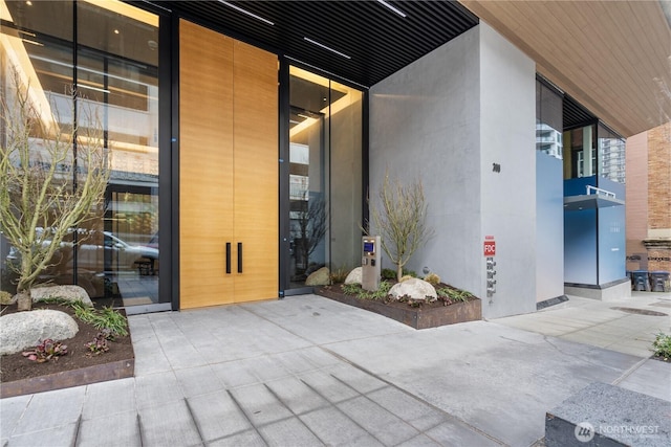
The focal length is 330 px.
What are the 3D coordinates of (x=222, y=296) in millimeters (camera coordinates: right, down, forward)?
(-2579, 1679, 7473)

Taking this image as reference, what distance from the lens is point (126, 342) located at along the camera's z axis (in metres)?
4.21

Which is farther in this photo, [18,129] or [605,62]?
[605,62]

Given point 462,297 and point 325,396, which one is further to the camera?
point 462,297

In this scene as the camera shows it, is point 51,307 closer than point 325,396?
No

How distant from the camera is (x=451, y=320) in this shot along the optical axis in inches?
258

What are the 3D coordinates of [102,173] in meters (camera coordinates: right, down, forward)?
(-3.80, -0.82, 5.32)

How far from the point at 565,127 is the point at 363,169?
987 centimetres

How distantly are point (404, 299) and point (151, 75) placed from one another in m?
7.08

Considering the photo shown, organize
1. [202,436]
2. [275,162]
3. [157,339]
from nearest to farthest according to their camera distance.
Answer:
[202,436] → [157,339] → [275,162]

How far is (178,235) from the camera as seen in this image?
6898mm

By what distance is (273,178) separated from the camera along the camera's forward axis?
8.38 metres

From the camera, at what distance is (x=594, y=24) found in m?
7.74

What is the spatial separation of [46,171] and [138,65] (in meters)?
2.85

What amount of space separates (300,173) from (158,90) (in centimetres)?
376

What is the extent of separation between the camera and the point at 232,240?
7656 mm

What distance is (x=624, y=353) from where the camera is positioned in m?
5.05

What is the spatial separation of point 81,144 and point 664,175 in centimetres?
2261

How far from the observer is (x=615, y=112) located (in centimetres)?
1285

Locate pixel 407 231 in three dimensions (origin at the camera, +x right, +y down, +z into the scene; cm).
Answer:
(180, 21, 818)

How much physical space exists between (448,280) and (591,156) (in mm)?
10392

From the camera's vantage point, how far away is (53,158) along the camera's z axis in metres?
4.48

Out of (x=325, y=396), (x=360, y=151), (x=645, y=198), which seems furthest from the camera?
(x=645, y=198)
